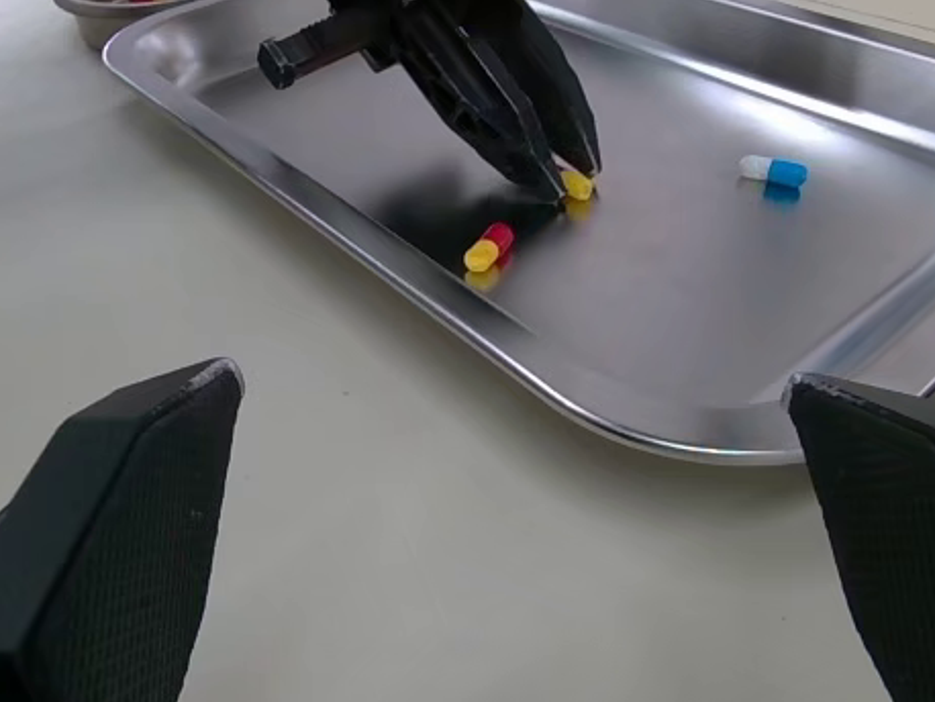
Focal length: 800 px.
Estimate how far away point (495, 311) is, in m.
0.175
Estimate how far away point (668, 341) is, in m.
0.195
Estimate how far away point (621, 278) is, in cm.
21.5
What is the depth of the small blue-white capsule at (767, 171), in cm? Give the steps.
Real size ≈ 2.0 cm
Opposite edges: (739, 167), (808, 177)
Size in pixels = √((808 - 739)² + (177 - 167)²) = 70 px
Depth = focal length × real size / size in pixels = 800 × 2.0 / 70 = 22.9 cm
